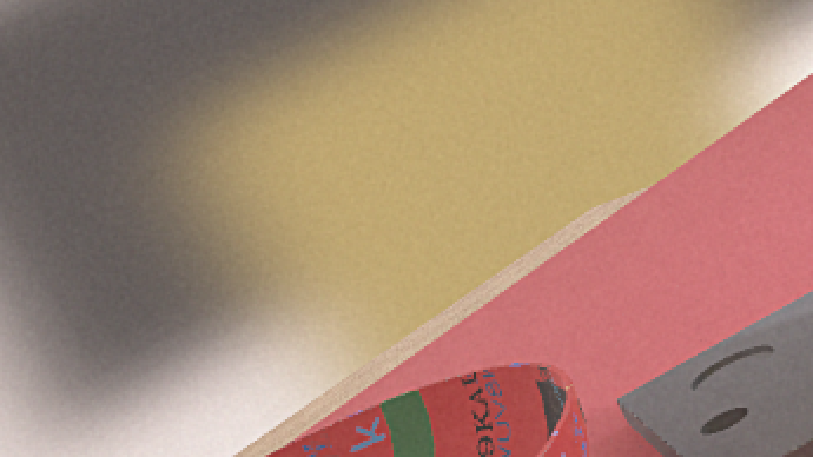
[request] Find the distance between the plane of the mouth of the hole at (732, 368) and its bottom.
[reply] Roughly 0.3 centimetres.
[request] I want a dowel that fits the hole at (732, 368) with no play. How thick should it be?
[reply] Roughly 3.7 centimetres.
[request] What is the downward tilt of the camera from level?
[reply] Roughly 4°.
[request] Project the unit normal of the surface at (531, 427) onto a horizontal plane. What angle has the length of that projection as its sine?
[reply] Roughly 65°.
